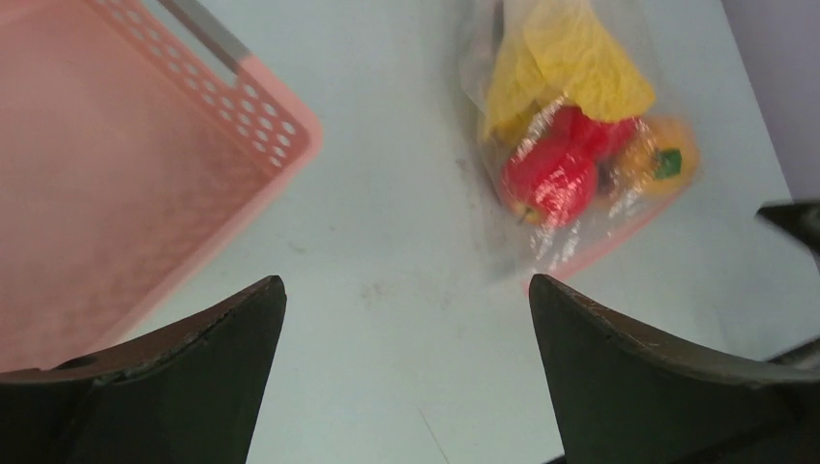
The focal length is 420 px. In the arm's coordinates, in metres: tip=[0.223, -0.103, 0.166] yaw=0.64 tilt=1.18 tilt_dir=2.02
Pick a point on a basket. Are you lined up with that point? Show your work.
Basket: pixel (155, 150)
Spot straight below the gripper: (312, 313)
Offset right in the picture: about -0.110 m
Offset up in the picture: about 0.102 m
Picture right, in the arm's axes = (cos(yaw), sin(yaw)) = (cos(0.64), sin(0.64)) = (0.802, 0.597)
Picture up, in the arm's axes = (-sin(yaw), cos(yaw)) = (-0.597, 0.802)
Move = offset right * picture right + offset up * picture up = -0.110 * (0.802, 0.597) + 0.102 * (-0.597, 0.802) = (-0.149, 0.016) m
Goal = tip + move = (0.223, -0.103) + (-0.149, 0.016) = (0.074, -0.087) m
Distance to move = sqrt((-0.149)^2 + 0.016^2) = 0.150 m
Lined up (within 0.02 m)? 0.150 >= 0.02, so no
